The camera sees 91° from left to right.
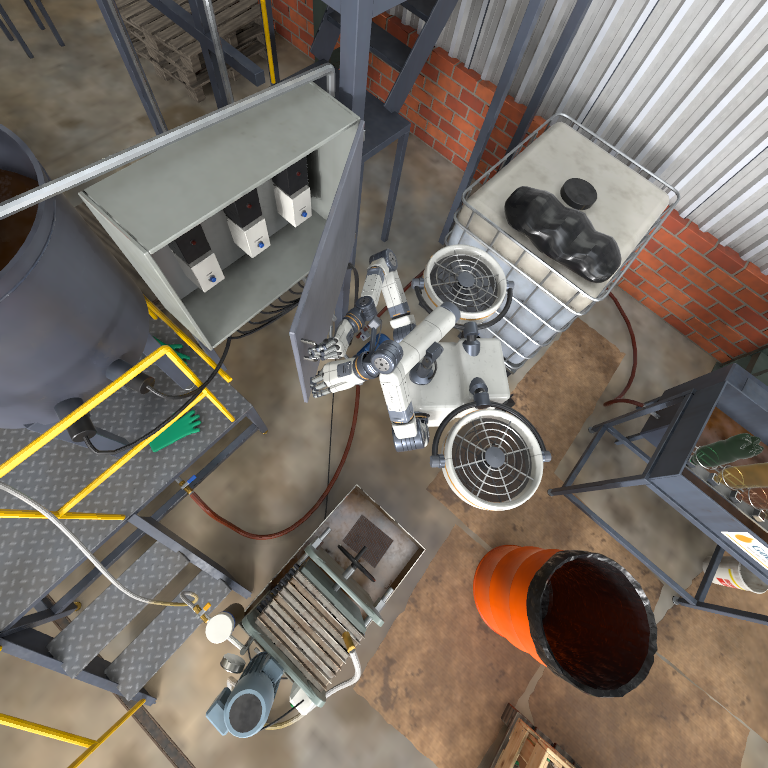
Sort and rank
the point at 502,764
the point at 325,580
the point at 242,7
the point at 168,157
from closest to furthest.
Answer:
the point at 168,157
the point at 325,580
the point at 502,764
the point at 242,7

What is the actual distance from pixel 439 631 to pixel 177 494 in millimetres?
1863

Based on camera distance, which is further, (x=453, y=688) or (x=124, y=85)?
(x=124, y=85)

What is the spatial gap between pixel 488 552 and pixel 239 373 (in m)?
2.225

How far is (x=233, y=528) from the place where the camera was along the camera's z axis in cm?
235.0

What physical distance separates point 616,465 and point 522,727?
6.193 ft

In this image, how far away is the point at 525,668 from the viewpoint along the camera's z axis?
241.4 centimetres

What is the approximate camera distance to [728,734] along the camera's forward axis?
243.6cm

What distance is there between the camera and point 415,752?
2.193m

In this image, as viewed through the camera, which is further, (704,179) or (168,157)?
(704,179)

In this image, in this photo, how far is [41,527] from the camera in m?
1.810

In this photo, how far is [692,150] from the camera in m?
2.664

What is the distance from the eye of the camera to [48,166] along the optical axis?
3.262 metres

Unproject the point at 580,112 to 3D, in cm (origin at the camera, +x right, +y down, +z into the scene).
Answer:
(153.6, -212.2, 293.5)

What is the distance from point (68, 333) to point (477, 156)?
2.683 m

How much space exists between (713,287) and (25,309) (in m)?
4.251

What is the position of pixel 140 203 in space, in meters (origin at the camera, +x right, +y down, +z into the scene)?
(-0.672, -0.498, 1.036)

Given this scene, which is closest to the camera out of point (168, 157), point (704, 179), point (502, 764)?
point (168, 157)

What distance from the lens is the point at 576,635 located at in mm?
2191

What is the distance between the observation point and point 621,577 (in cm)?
189.4

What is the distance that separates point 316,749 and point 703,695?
253.3cm

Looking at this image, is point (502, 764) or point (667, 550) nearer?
point (502, 764)

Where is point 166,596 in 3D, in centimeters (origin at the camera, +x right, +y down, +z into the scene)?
(-133.0, 130.0, 229.7)
